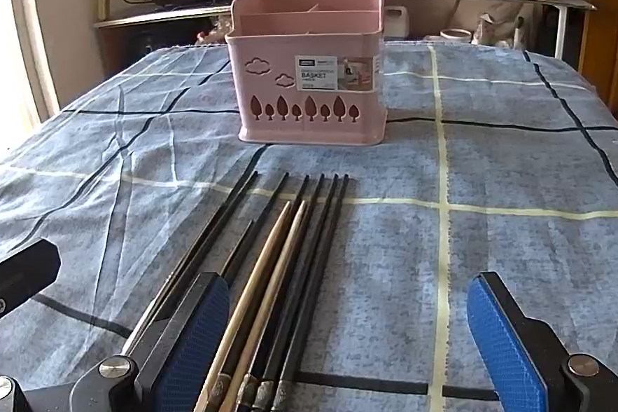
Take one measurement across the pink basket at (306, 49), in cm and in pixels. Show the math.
Actual size ~ 14.1 cm
Edge pixels: (232, 67), (380, 65)
Size in pixels = sqrt((380 - 232)**2 + (67 - 65)**2) = 148 px
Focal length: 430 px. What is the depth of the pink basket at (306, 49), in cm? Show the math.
Distance = focal length * actual size / size in pixels = 430 * 14.1 / 148 = 41.0 cm
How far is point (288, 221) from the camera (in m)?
0.31
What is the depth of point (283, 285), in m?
0.26
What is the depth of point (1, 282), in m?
0.11
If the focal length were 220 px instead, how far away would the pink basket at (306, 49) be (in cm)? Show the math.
Distance = focal length * actual size / size in pixels = 220 * 14.1 / 148 = 21.0 cm
